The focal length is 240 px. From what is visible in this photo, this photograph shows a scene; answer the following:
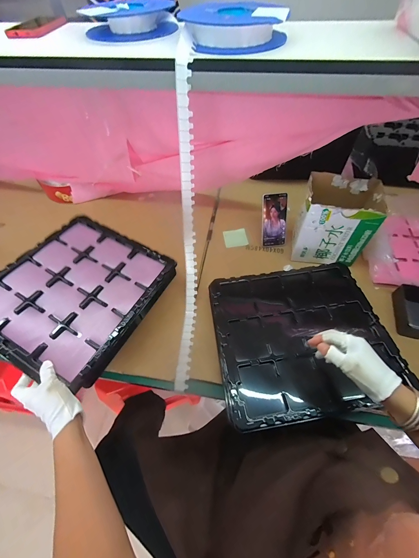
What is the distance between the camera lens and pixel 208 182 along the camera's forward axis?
0.82 m

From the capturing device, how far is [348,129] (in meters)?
0.62

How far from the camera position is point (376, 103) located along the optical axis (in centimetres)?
55.1

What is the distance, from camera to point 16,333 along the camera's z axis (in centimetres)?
50.3

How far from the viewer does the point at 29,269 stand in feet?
1.93

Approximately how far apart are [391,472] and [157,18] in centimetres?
89.5

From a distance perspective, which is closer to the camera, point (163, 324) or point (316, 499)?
point (316, 499)

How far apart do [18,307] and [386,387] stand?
0.71 meters

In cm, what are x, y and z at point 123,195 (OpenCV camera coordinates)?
(-34.4, -33.4, 95.7)

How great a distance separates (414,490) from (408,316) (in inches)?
18.23

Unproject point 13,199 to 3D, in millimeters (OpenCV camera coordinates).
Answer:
(-788, -320, 962)

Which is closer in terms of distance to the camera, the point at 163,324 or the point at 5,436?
the point at 163,324

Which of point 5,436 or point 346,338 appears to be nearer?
point 346,338

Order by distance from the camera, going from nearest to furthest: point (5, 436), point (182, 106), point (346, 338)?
point (346, 338) < point (182, 106) < point (5, 436)

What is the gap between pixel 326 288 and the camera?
24.12 inches

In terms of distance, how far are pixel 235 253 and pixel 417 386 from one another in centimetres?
54.1

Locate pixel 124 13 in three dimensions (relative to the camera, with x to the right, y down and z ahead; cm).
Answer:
(-17.5, -54.5, 49.0)

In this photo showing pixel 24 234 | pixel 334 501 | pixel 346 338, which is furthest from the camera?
pixel 24 234

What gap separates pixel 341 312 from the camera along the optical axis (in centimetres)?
57.9

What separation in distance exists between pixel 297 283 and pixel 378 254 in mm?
259

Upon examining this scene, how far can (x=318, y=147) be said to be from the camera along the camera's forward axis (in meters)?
0.69

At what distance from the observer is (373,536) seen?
218 mm

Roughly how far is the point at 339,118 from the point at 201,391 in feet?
2.43
